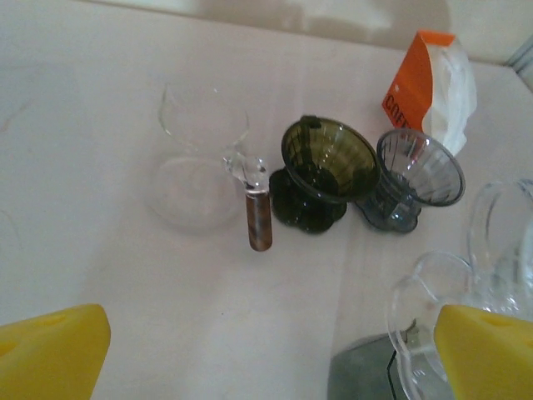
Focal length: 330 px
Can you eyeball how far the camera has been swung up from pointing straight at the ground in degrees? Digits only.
35
